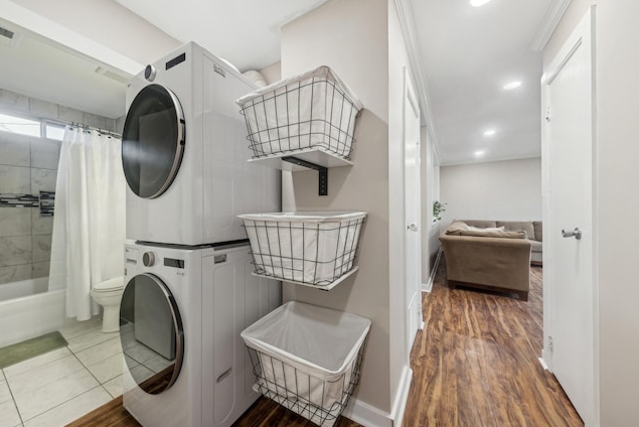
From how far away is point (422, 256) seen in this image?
10.3 feet

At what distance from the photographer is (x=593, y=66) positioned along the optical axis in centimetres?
107

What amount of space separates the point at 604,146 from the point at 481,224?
5.86m

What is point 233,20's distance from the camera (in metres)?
1.51

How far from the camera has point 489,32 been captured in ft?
5.41

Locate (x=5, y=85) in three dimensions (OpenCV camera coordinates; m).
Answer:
(-3.16, -1.29, 2.30)

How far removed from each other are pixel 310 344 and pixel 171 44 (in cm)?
228

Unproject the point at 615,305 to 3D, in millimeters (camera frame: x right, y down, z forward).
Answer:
(1213, 379, 940)

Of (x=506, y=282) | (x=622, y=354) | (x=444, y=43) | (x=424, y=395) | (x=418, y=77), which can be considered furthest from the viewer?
(x=506, y=282)

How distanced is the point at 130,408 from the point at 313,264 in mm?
1339

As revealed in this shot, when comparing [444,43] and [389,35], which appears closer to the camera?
[389,35]

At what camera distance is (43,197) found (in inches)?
105

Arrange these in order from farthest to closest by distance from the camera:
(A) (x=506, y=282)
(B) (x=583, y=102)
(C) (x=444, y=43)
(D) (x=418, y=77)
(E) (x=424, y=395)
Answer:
(A) (x=506, y=282)
(D) (x=418, y=77)
(C) (x=444, y=43)
(E) (x=424, y=395)
(B) (x=583, y=102)

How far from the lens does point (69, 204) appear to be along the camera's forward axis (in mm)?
2237

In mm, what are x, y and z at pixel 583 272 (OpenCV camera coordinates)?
(1371, 307, 1192)

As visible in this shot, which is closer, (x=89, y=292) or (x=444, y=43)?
(x=444, y=43)

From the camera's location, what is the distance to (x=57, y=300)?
2189mm

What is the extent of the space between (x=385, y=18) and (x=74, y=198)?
10.2 ft

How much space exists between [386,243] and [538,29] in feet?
6.32

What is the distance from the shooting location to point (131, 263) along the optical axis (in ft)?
3.92

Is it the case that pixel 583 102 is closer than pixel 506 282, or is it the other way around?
pixel 583 102

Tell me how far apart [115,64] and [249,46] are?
868mm

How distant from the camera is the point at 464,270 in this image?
3260 mm
